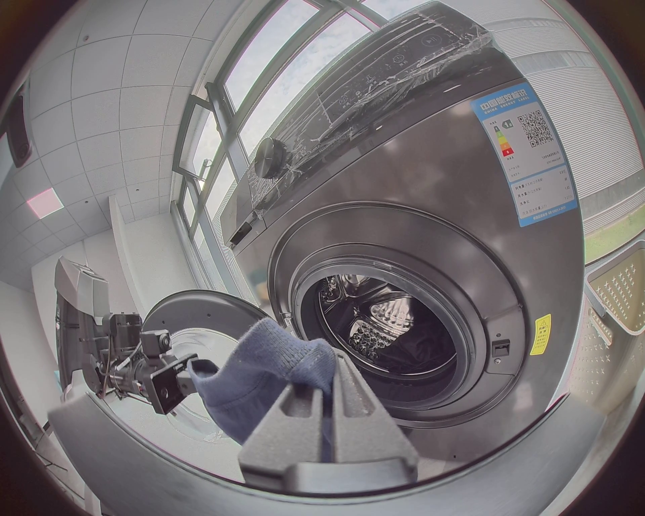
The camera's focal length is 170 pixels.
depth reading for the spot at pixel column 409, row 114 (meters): 0.115
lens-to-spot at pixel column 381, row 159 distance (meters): 0.147
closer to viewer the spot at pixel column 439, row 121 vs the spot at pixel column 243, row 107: spot at pixel column 439, row 121
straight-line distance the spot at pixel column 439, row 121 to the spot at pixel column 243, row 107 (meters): 1.902
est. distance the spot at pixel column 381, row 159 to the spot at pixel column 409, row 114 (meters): 0.048
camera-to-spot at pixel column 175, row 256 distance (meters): 3.017
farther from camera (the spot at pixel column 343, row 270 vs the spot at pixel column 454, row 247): spot at pixel column 343, row 270
